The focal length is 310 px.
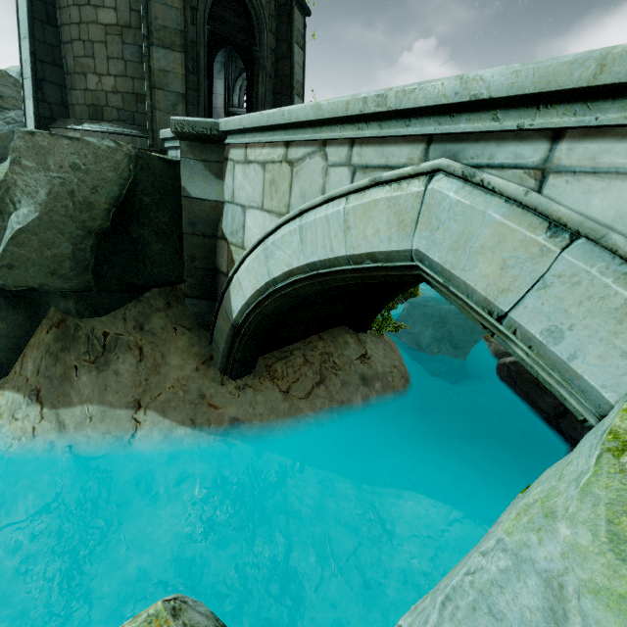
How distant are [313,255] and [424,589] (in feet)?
16.3

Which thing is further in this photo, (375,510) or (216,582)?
(375,510)

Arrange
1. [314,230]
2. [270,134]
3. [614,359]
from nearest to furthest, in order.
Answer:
[614,359] → [314,230] → [270,134]

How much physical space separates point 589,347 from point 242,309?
4317mm

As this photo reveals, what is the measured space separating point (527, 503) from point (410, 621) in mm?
1317

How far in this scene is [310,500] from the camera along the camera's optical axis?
5.40 m

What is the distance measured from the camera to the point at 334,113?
9.61ft

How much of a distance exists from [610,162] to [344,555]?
568 centimetres

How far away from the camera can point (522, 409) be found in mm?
8008

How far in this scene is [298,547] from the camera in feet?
15.9

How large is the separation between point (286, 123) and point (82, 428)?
5.77m

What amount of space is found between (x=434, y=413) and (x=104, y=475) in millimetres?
6835

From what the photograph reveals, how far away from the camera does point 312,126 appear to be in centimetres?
329

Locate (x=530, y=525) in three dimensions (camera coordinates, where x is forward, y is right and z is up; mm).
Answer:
(1408, 975, -953)

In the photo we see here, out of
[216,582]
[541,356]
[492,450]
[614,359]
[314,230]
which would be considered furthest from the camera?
[492,450]

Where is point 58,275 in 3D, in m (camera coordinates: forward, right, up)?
(5.39, -4.39, 0.65)

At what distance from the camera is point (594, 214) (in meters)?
1.72

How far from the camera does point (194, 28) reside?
7223 mm

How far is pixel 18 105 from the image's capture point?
9.93 metres

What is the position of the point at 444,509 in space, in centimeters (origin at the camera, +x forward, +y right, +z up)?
(542, 226, -339)

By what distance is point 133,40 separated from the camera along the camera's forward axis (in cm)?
706

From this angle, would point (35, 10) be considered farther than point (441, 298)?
No
